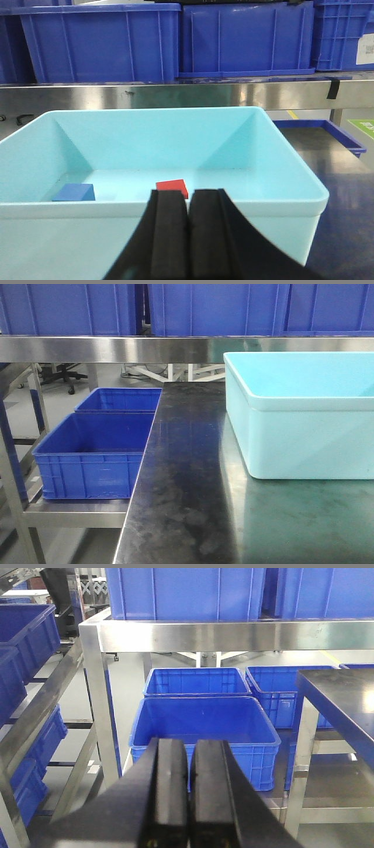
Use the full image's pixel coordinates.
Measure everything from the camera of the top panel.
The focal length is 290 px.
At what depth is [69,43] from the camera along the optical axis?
61.0cm

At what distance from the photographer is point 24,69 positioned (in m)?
0.68

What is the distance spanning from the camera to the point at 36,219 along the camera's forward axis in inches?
8.14

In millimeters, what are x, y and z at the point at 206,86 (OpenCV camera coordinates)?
(39, -85, 559)

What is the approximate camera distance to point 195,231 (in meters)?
0.09

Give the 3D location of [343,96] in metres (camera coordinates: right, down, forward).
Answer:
(0.306, -0.066, 0.570)

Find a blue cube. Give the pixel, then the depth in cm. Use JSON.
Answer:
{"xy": [74, 192], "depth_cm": 33.8}

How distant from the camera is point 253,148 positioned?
1.324 feet

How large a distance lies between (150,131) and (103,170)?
0.10 meters

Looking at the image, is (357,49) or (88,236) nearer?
(88,236)

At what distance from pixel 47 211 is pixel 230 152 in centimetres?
26.9

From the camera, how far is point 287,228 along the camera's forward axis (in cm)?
20.4

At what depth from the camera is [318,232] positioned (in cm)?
32.7

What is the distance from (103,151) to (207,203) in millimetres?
350

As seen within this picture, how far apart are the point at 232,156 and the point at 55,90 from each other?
14.73 inches

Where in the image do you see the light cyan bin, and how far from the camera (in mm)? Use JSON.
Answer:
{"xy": [128, 211], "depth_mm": 197}

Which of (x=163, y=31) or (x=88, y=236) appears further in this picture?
(x=163, y=31)

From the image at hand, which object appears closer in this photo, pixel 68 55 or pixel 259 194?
pixel 259 194

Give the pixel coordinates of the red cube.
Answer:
(173, 186)

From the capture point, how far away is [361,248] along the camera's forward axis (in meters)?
0.30
